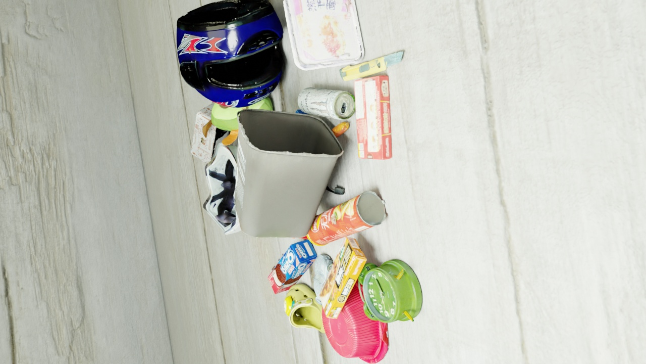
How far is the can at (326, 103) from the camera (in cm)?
97.5
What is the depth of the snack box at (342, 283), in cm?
94.0
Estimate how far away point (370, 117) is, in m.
0.863
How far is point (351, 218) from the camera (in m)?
0.927
